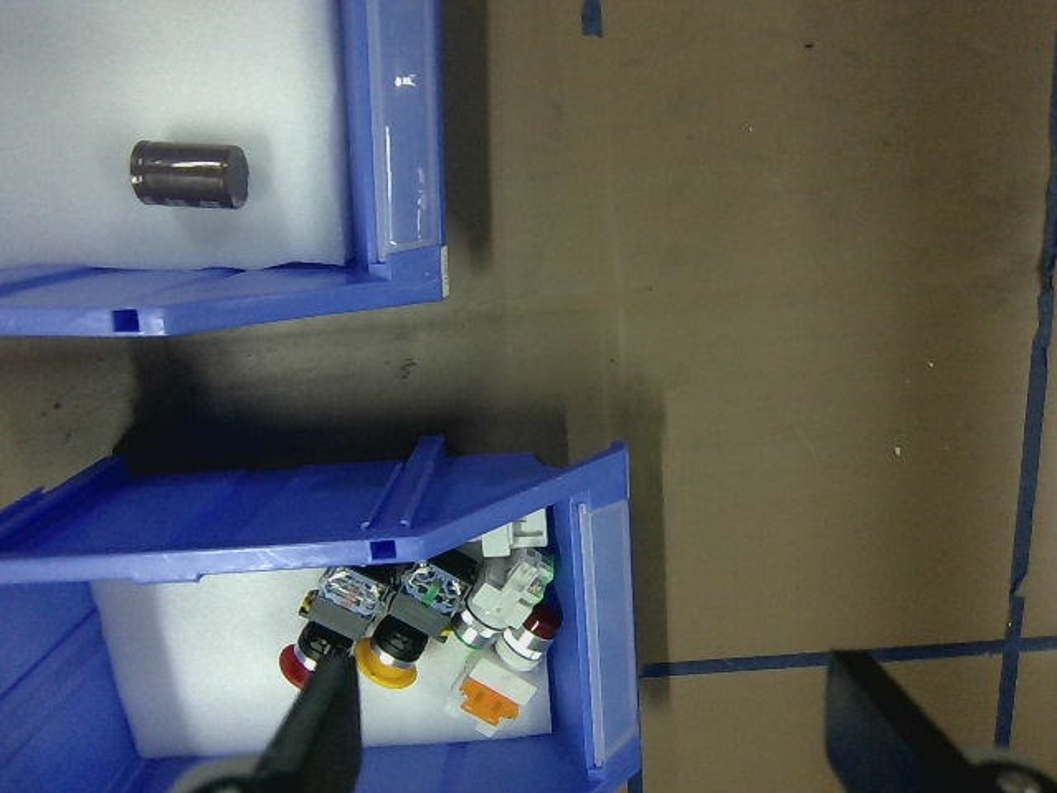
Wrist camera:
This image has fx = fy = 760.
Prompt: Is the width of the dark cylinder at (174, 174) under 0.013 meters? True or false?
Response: false

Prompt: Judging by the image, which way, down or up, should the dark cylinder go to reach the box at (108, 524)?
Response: down

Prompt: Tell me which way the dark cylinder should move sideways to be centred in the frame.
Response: right

